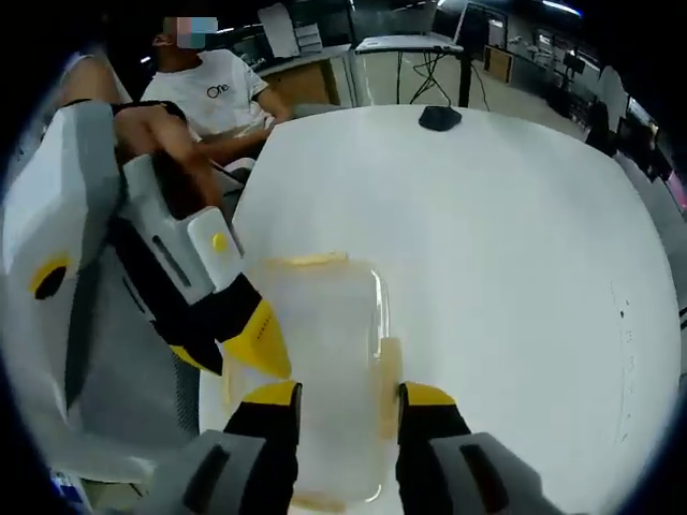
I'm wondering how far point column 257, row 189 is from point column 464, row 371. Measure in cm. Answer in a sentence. From point column 464, row 371 to point column 257, row 189 it is 36.8 centimeters.
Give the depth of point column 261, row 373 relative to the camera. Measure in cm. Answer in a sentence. In camera coordinates, point column 261, row 373 has a depth of 20.2 centimeters.
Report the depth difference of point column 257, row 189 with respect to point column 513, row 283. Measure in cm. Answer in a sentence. From the camera, point column 257, row 189 is more distant than point column 513, row 283 by 13.2 centimeters.
